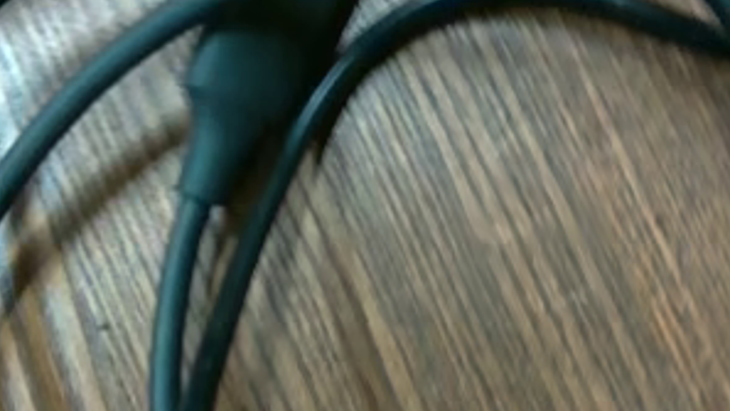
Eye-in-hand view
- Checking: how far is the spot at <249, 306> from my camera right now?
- Depth: 0.102 m.
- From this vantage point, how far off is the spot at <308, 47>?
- Around 0.101 m.
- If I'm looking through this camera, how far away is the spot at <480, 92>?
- About 0.103 m.
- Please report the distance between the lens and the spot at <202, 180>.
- 0.096 m.
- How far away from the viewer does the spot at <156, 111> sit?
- 0.106 m or so.
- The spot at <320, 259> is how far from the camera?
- The camera is 0.102 m from the spot at <320, 259>.
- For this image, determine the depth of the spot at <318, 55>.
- Somewhere near 0.104 m.
